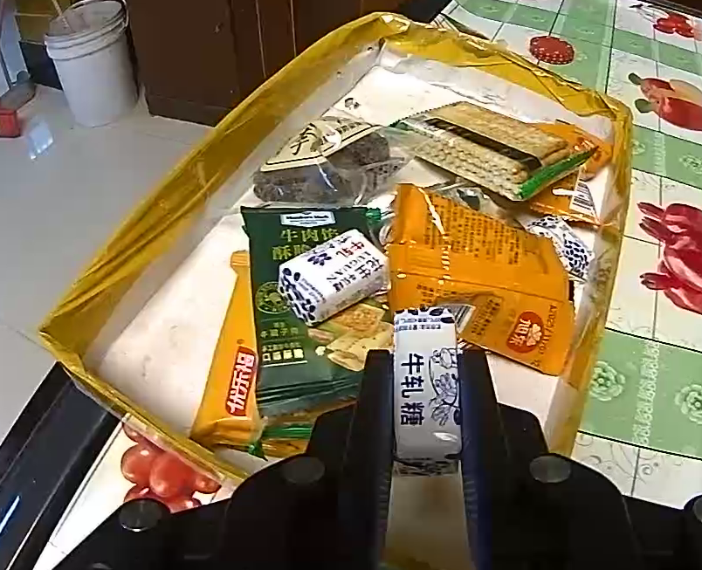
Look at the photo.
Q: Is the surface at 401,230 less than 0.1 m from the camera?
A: No
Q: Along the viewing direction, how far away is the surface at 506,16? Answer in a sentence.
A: The estimated depth of the surface at 506,16 from the camera is 0.463 m.
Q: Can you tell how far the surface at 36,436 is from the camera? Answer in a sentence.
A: The surface at 36,436 lies at roughly 0.203 m from the camera.
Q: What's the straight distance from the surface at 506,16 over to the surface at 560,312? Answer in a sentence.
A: The Euclidean distance from the surface at 506,16 to the surface at 560,312 measures 0.376 m.
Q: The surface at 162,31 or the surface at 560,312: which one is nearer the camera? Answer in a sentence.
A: Between the surface at 162,31 and the surface at 560,312, the one closer to the camera is the surface at 560,312.
